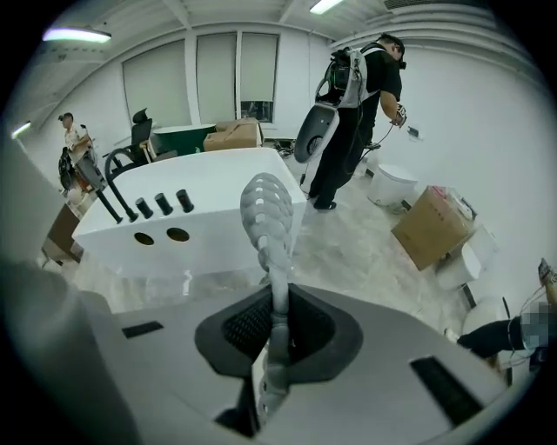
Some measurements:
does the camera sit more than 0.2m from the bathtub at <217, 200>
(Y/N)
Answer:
Y
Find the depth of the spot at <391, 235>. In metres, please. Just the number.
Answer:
1.188
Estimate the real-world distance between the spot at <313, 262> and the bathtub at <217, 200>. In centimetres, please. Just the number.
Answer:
78.8
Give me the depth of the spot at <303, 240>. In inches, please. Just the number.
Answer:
42.8
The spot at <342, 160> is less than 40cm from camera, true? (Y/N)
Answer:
N
